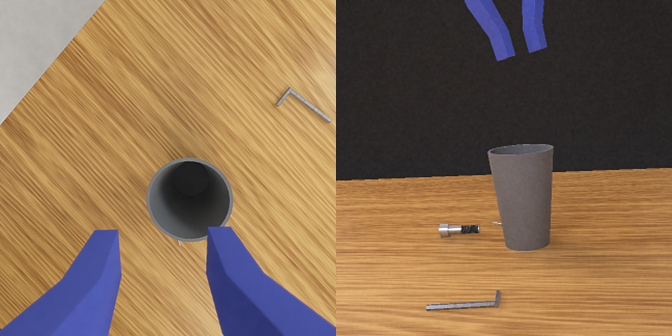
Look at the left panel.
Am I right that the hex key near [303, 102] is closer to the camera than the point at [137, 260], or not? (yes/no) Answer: Yes
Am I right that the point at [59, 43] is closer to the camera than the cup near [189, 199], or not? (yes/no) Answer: No
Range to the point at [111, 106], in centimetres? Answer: 31.1 centimetres
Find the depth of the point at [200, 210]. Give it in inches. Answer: 10.2 inches
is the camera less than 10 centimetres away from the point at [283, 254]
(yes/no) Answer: No
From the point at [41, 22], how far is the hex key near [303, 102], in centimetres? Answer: 117.1 centimetres
